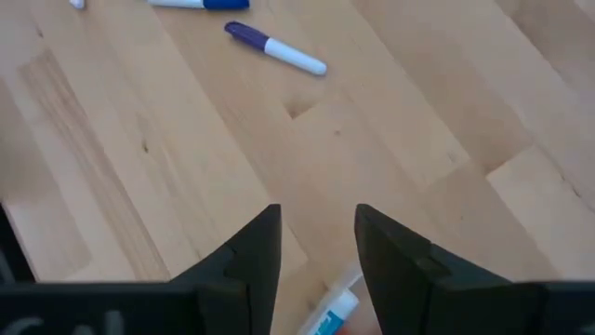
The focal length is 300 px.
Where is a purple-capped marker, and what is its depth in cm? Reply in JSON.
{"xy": [244, 33], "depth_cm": 23.8}
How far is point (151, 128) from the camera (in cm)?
24.2
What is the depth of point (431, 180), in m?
0.222
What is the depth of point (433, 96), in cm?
23.1
